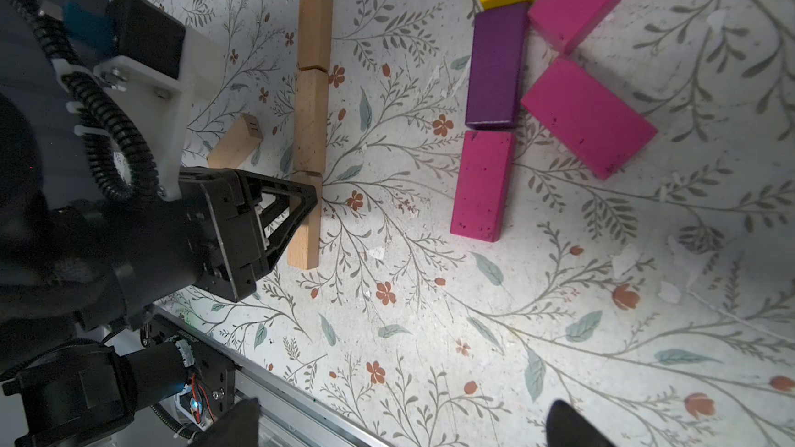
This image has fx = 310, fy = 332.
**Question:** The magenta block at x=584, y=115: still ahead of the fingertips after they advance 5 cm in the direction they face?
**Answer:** yes

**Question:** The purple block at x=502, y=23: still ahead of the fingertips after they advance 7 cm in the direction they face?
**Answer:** yes

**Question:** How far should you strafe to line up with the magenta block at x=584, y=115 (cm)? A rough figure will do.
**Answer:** right by 9 cm

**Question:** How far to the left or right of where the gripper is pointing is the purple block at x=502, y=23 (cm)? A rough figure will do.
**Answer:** right by 5 cm

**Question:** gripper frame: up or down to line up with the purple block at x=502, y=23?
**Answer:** up

